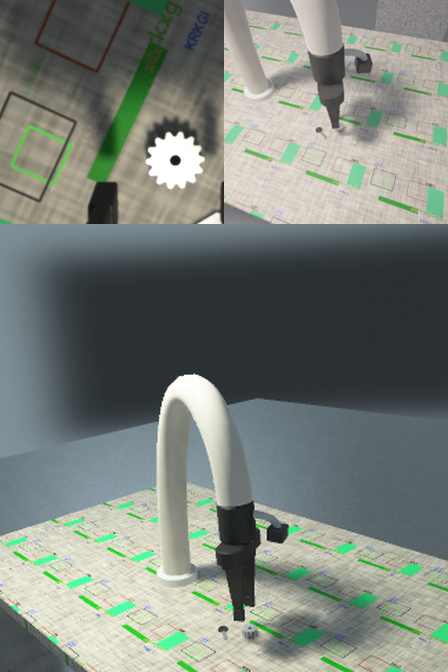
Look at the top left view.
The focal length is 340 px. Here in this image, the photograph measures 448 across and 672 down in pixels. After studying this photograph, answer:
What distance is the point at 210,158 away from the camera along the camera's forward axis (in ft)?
0.613

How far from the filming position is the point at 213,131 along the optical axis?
0.184 m

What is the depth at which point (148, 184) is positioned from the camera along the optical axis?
0.192 meters

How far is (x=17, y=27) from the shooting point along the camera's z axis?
0.601 ft

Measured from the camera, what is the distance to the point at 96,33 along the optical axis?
180mm

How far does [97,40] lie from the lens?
181mm

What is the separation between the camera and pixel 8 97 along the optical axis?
0.623 feet
